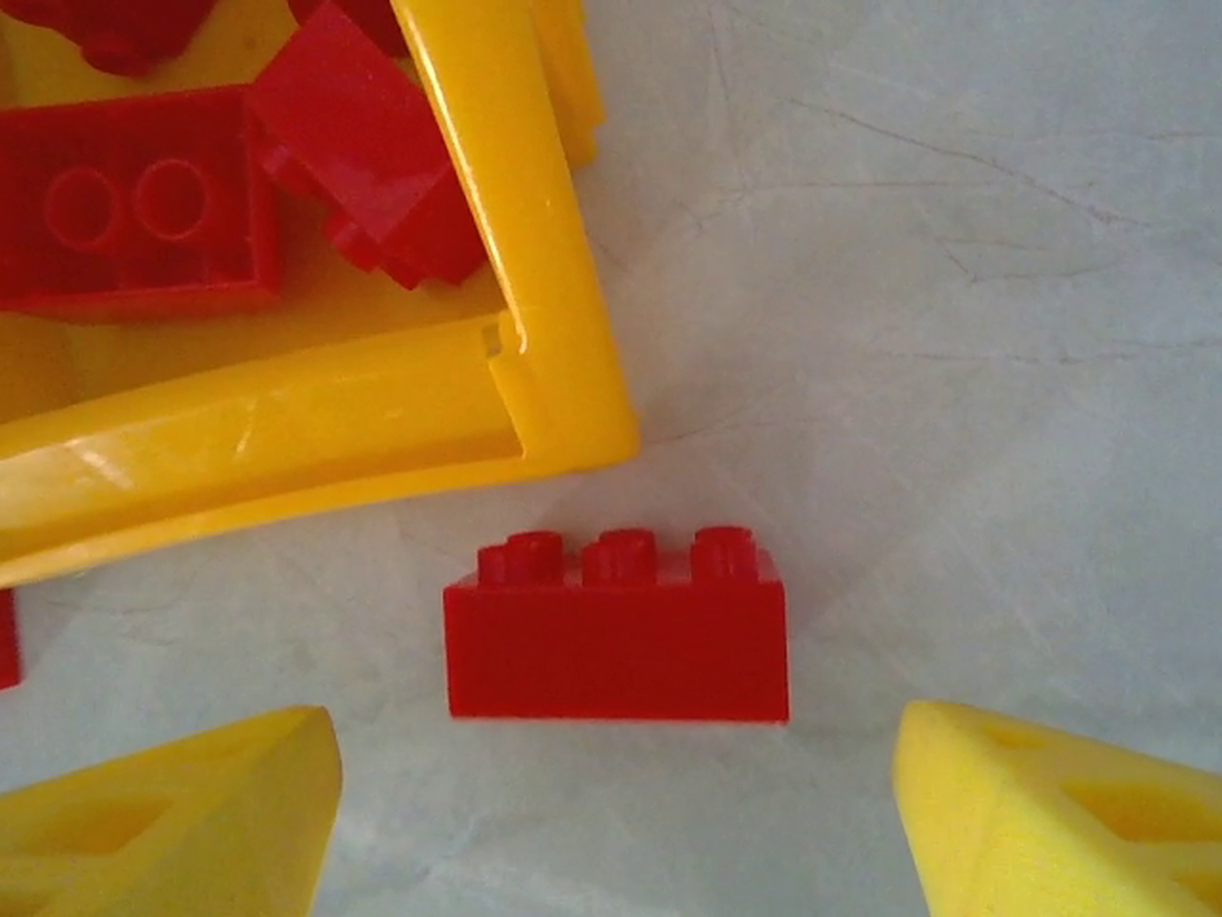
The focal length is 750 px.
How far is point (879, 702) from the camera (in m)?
0.128
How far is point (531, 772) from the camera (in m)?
0.138
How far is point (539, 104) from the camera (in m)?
0.067
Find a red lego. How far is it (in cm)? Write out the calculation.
Pixel: (617, 631)
Edge pixels: (445, 624), (785, 624)
Size in pixels = 785 − 445 = 340 px
Physical size ≈ 4.7 cm
Distance from the camera = focal length × physical size / size in pixels = 750 × 4.7 / 340 = 10.4 cm
